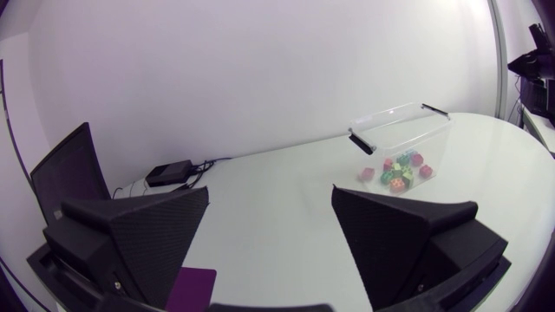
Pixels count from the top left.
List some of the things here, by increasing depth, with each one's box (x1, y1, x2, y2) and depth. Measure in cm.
- purple square mat: [166, 267, 217, 312], 32.6 cm
- clear plastic box: [349, 103, 453, 196], 33.2 cm
- colorful dice: [410, 153, 424, 166], 37.4 cm
- colorful dice: [391, 163, 402, 178], 38.2 cm
- colorful dice: [420, 165, 433, 179], 40.9 cm
- colorful dice: [402, 172, 414, 189], 41.0 cm
- colorful dice: [390, 178, 405, 193], 43.2 cm
- colorful dice: [381, 171, 394, 185], 46.5 cm
- colorful dice: [359, 167, 375, 181], 51.9 cm
- black power adapter: [146, 159, 193, 187], 79.5 cm

